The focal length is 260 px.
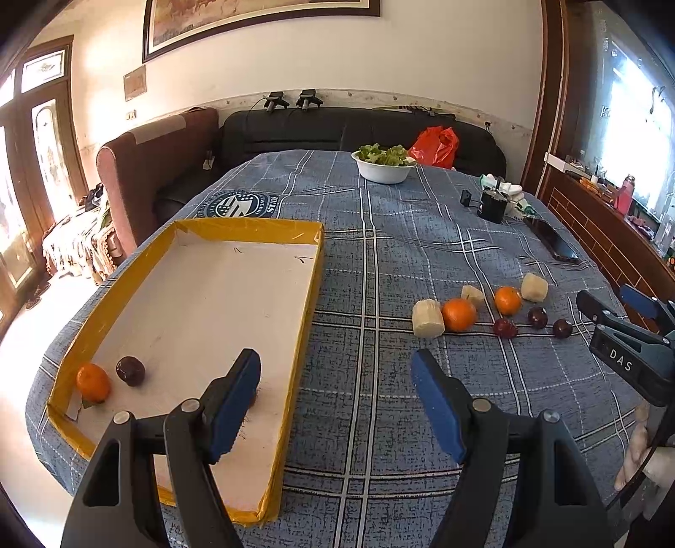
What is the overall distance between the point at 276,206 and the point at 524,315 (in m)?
0.417

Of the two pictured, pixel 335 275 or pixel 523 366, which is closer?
pixel 523 366

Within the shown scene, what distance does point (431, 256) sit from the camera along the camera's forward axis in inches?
13.34

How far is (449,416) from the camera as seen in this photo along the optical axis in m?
0.069

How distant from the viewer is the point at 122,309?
23.1 centimetres

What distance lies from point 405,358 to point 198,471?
20.6 cm

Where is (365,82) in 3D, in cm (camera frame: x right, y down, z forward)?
(18.9, -130.6, 130.6)

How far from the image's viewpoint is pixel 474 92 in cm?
121.1

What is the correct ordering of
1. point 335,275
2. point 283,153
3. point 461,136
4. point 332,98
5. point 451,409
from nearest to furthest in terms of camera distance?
point 451,409
point 335,275
point 283,153
point 461,136
point 332,98

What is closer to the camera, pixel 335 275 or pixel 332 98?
pixel 335 275

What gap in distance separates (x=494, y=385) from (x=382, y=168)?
462mm

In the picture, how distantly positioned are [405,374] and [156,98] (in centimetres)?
254.5

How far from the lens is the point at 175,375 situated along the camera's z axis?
0.192 m

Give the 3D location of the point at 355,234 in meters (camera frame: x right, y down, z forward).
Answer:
(0.028, -0.071, 0.372)

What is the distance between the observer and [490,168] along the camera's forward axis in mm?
1286

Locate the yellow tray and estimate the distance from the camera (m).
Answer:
[295,363], 0.172 m

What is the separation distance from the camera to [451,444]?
0.203 feet

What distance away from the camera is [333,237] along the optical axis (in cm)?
37.2

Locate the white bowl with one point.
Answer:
[383,171]
